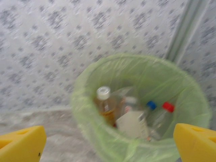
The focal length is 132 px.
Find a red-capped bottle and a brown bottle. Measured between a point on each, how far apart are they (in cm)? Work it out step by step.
Red-capped bottle: at (167, 107), depth ≈ 36.4 cm
Brown bottle: at (105, 108), depth ≈ 31.2 cm
Offset across the image ≈ 17.2 cm
Depth offset = 36.4 - 31.2 = 5.2 cm
Distance = √(offset across the image² + depth offset²) = √(17.2² + 5.2²) = 18.0 cm
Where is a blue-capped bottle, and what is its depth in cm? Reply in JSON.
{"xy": [151, 105], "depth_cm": 43.2}
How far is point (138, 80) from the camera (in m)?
0.43
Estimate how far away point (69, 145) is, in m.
0.46
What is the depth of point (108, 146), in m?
0.23
